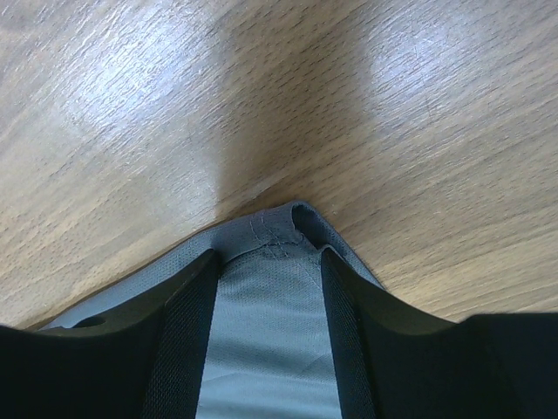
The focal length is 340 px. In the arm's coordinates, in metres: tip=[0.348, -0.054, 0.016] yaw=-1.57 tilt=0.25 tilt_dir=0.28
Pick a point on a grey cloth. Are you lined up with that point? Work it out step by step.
Grey cloth: at (268, 368)
Spot straight below the gripper: (267, 255)
Offset right in the picture ≈ -0.003 m
Offset up in the picture ≈ -0.095 m
Picture right, in the arm's axes = (cos(yaw), sin(yaw)) = (cos(-1.57), sin(-1.57)) = (0.001, -1.000)
Picture up, in the arm's axes = (-sin(yaw), cos(yaw)) = (1.000, 0.001)
Move = offset right · picture right + offset up · picture up = -0.003 · (0.001, -1.000) + (-0.095) · (1.000, 0.001) = (-0.095, 0.003) m
Target = tip + move = (0.348, -0.054) + (-0.095, 0.003) = (0.253, -0.051) m
Distance to move = √((-0.095)² + 0.003²) = 0.095 m
Lined up (within 0.02 m)? 0.095 ≥ 0.02, so no
